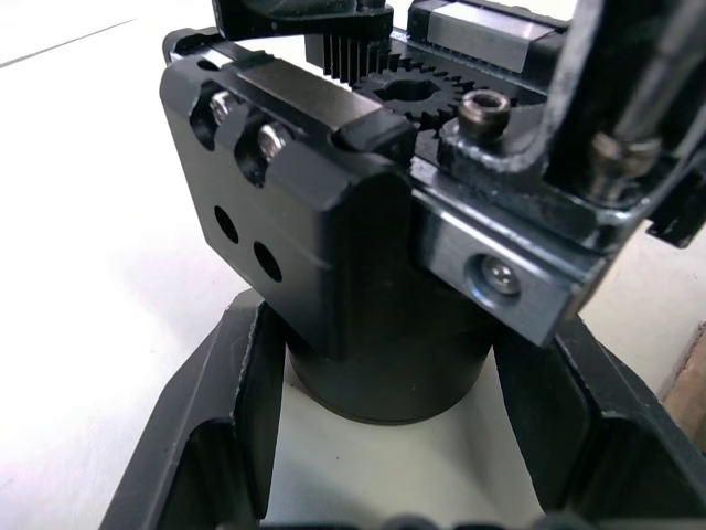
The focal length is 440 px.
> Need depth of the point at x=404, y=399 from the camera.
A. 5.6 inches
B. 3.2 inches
B. 3.2 inches
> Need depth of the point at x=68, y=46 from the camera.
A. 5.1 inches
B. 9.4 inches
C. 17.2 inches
B. 9.4 inches
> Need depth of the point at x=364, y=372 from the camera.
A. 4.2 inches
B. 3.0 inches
B. 3.0 inches
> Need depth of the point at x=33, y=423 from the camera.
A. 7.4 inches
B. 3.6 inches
B. 3.6 inches
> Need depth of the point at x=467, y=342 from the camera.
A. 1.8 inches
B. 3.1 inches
B. 3.1 inches
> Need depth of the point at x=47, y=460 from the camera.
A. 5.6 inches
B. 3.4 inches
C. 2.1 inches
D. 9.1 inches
B. 3.4 inches
